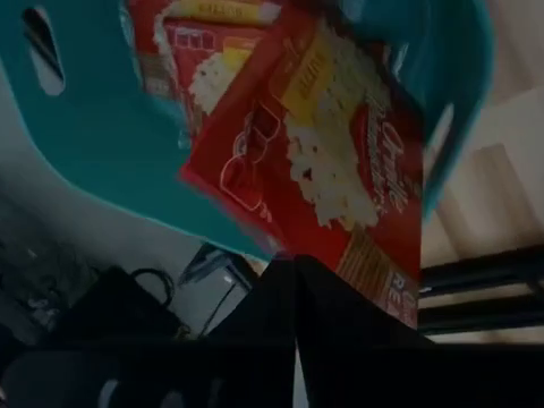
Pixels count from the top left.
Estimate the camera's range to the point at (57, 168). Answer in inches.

Looks like 10.1in.

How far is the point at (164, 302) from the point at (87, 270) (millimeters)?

It comes to 552mm.

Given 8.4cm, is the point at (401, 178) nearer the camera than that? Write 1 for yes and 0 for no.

0

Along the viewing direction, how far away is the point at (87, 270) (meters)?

The camera is 2.198m from the point at (87, 270).

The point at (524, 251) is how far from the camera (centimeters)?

Somewhere near 28.5cm.

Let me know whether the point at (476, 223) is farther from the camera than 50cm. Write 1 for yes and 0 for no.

0

